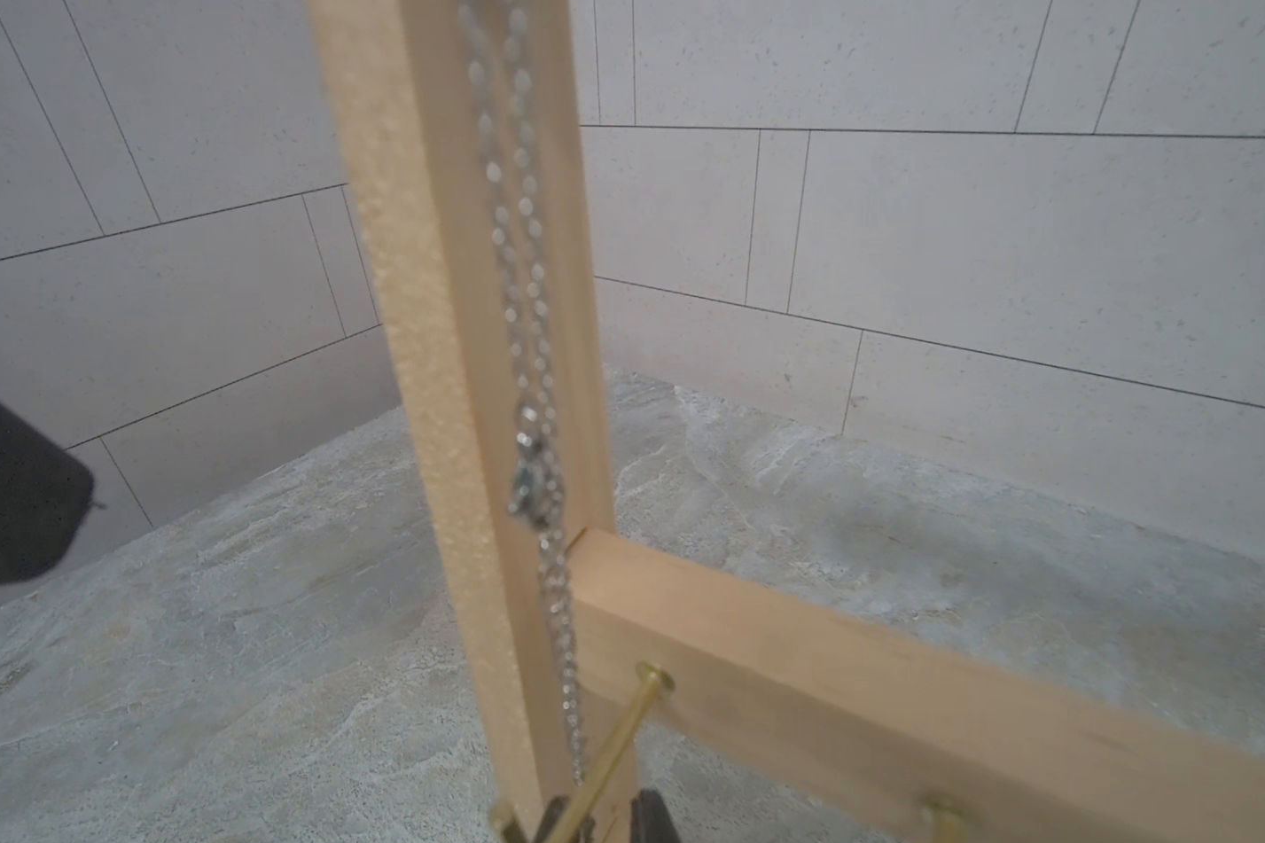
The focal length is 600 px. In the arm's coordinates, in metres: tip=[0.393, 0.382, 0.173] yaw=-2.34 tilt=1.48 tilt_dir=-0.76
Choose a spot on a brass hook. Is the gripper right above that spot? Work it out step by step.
Brass hook: pixel (606, 757)
Going straight down, the gripper lands at: (604, 819)
Gap right in the picture ~ 0.001 m
Gap up in the picture ~ 0.000 m
Picture right, in the arm's axes = (cos(yaw), sin(yaw)) = (cos(-2.34), sin(-2.34)) = (-0.696, -0.718)
Picture up, in the arm's axes = (-sin(yaw), cos(yaw)) = (0.718, -0.696)
Move = gap right * picture right + gap up * picture up = 0.001 * (-0.696, -0.718) + 0.000 * (0.718, -0.696) = (-0.001, -0.001) m
Goal = tip + move = (0.393, 0.382) + (-0.001, -0.001) = (0.392, 0.381) m
Distance to move = sqrt((-0.001)**2 + (-0.001)**2) = 0.001 m
Lined up (within 0.02 m)? 0.001 < 0.02, so yes
